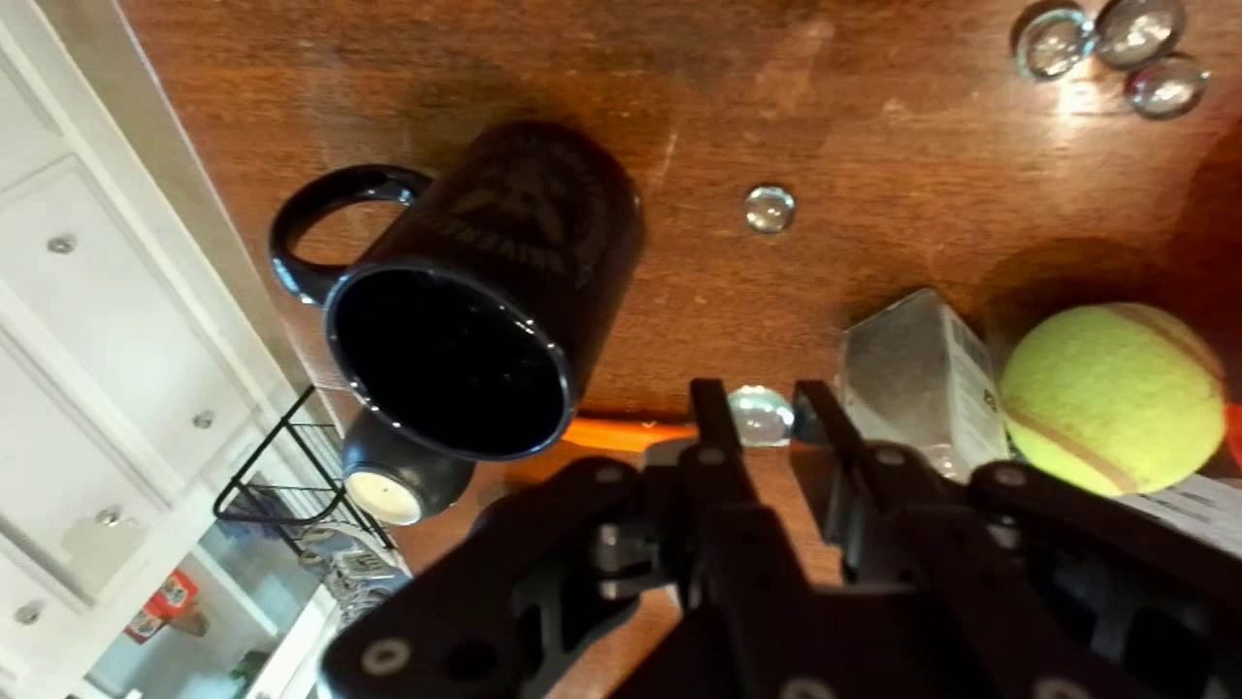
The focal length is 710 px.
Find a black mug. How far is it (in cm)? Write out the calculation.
Position in the image: (510, 207)
Opposite edges: (440, 177), (517, 458)
Span in pixels = √((517 − 440)² + (458 − 177)²) = 291 px
True span ≈ 9.5 cm
Depth = focal length × true span ÷ span in pixels = 710 × 9.5 ÷ 291 = 23.2 cm
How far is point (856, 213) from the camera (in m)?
0.253
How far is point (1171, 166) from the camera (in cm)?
21.8
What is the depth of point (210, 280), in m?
1.523
